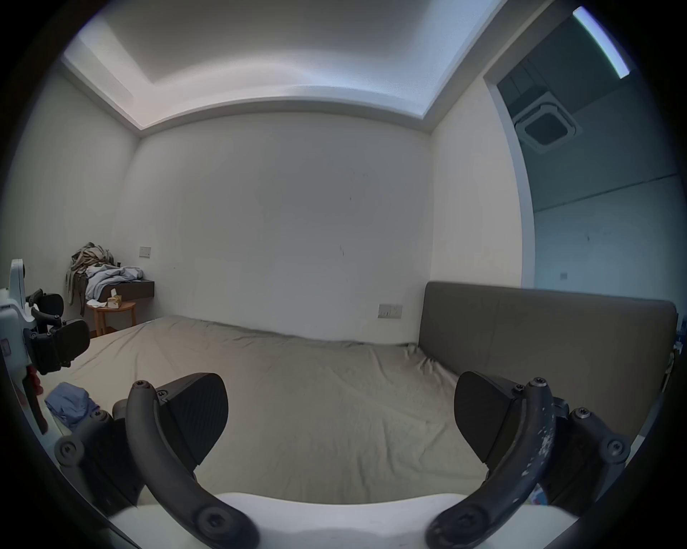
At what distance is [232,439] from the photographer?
15.17 inches

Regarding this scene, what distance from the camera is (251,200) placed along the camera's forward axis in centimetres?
135.4

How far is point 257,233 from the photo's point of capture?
1361 mm

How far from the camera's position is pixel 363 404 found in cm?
67.3

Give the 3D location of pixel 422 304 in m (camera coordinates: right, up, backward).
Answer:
(0.592, -0.222, -1.452)

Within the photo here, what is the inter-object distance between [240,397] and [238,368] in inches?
9.27

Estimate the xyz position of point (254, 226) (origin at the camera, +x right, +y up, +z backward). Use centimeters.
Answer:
(-65.0, 35.3, -135.8)

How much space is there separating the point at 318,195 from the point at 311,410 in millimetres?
1319

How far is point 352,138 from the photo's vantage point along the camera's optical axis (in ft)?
4.647

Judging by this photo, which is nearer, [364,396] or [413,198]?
[364,396]

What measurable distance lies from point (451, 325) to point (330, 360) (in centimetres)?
71.0

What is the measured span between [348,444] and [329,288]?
3.402 feet

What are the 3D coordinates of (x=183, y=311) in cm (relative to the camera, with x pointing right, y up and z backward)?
(-131.2, -29.3, -130.9)

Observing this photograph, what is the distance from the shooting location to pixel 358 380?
870 millimetres

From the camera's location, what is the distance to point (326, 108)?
133.1cm

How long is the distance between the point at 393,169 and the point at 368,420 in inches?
63.68

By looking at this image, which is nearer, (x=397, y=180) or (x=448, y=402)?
(x=448, y=402)

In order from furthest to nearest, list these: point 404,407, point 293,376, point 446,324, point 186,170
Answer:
point 186,170
point 446,324
point 293,376
point 404,407

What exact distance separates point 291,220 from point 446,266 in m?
1.121

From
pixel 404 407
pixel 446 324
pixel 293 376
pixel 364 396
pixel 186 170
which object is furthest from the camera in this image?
pixel 186 170

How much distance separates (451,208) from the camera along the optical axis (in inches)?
47.67

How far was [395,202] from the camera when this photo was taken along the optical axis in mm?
1440
